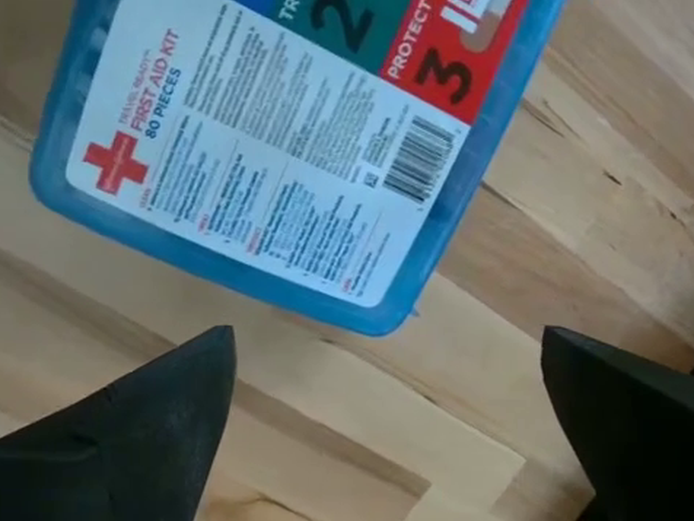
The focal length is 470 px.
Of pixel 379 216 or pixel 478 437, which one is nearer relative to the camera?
pixel 379 216

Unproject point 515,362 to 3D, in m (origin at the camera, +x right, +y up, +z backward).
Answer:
(0.082, -0.050, -0.229)

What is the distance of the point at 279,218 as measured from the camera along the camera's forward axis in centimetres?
15.5

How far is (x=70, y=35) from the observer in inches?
5.46

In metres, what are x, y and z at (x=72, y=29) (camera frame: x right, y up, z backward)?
(-0.080, 0.067, -0.138)

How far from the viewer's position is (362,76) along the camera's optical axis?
0.149 meters

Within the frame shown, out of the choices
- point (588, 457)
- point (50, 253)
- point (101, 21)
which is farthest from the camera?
point (50, 253)

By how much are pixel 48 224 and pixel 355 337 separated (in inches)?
5.21

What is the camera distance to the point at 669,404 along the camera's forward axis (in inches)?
2.69

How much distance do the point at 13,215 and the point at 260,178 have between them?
0.343 feet

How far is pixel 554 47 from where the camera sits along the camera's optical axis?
20.0 centimetres

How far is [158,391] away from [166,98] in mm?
101

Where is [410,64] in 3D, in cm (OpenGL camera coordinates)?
(2.0, 6.2, -15.1)

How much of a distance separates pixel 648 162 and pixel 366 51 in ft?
0.499

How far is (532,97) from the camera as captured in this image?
0.665ft

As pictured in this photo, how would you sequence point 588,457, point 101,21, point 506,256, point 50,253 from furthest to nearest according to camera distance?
point 506,256 → point 50,253 → point 101,21 → point 588,457

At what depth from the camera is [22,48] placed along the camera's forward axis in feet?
0.559

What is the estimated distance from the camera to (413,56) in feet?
0.493

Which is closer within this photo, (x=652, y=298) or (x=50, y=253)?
(x=50, y=253)

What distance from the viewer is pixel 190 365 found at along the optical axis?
8.4 cm

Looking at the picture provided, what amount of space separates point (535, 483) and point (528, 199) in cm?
15.0

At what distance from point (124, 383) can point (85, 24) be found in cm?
11.4
